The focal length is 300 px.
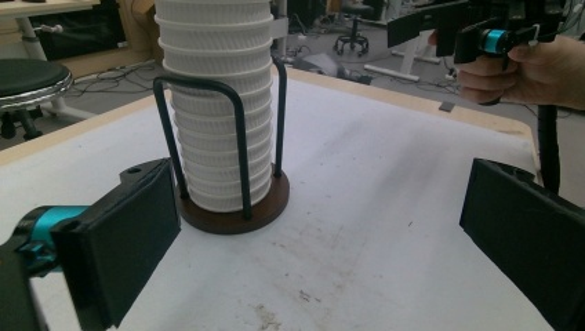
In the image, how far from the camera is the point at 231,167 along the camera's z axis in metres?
0.23

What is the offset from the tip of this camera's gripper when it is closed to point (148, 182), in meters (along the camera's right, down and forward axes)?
(-0.043, -0.003, -0.044)

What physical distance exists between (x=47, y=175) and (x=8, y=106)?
68.7cm

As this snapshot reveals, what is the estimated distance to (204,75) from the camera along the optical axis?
0.625 ft

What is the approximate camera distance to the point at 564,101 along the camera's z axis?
12.23 inches

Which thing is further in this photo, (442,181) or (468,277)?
(442,181)

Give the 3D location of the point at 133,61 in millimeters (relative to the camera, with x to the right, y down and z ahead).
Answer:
(-1369, -893, 2553)

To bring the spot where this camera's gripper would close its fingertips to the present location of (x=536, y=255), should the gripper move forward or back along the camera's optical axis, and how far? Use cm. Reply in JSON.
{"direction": "back", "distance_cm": 4.8}

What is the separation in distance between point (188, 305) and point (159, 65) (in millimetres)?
2771

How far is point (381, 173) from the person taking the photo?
33.8 cm

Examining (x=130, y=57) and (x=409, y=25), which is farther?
(x=130, y=57)

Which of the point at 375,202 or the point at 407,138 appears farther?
the point at 407,138

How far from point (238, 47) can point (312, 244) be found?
0.532 ft

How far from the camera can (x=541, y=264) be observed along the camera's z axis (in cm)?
6.5

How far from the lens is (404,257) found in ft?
0.80

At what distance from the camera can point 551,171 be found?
1.129 ft

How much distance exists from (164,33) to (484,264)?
0.29 meters

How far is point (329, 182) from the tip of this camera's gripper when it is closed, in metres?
0.21

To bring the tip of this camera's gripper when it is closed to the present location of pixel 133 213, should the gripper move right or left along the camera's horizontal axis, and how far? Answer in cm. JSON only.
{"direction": "left", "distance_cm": 4.3}

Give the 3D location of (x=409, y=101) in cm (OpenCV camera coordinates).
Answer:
(21.0, -11.6, 54.0)

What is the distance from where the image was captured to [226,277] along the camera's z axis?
0.727 feet

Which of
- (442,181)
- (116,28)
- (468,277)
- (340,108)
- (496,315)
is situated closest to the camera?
(496,315)

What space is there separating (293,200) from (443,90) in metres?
2.50

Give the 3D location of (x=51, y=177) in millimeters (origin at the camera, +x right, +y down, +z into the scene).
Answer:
(-250, 12, 308)

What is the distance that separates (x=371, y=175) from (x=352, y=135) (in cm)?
9.0

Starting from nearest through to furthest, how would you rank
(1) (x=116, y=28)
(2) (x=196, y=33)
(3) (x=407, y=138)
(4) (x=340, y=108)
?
(2) (x=196, y=33), (3) (x=407, y=138), (4) (x=340, y=108), (1) (x=116, y=28)

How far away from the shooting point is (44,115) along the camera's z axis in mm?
1689
